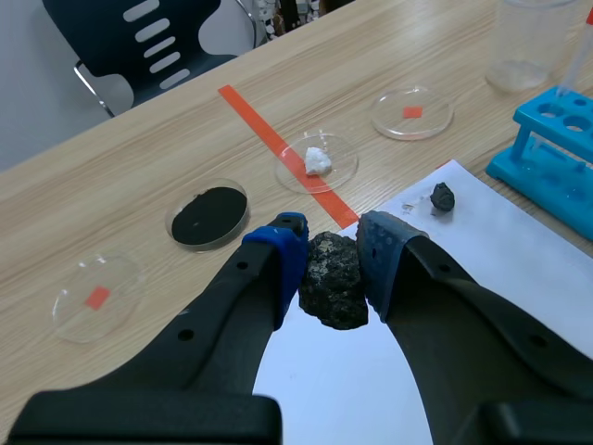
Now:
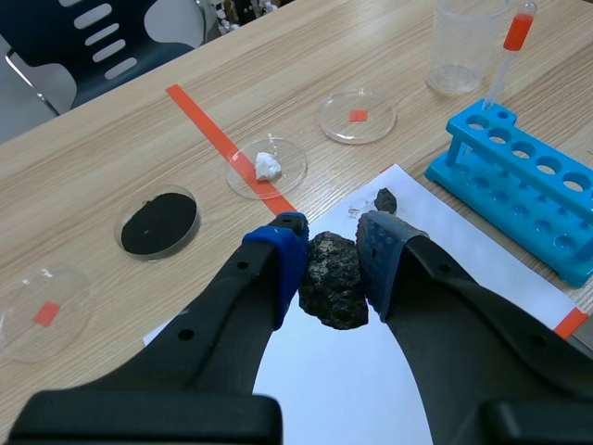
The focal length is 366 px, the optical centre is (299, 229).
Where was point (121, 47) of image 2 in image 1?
[176, 59]
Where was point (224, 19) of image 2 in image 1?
[273, 33]
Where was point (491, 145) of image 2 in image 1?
[567, 133]
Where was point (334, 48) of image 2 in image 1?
[386, 48]
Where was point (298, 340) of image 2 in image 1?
[348, 337]
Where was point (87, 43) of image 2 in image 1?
[146, 55]
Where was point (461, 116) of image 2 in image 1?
[531, 104]
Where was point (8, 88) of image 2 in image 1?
[75, 97]
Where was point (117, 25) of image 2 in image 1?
[173, 38]
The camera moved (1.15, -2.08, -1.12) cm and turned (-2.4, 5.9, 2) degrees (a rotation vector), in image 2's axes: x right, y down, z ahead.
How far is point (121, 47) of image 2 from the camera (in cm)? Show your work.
Same point in image 1: (176, 59)
Lens distortion: small
Corrected for the turn = (176, 59) rotated by (2.4, -5.9, -2) degrees = (123, 38)
Shift in y = 38 − 47 = -9 px, too small to triangulate
Depth ≈ 109.9 cm
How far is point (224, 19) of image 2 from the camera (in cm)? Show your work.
Same point in image 1: (273, 33)
Lens distortion: small
Corrected for the turn = (273, 33) rotated by (2.4, -5.9, -2) degrees = (226, 12)
Shift in y = 12 − 19 = -7 px, too small to triangulate
Depth ≈ 180.4 cm
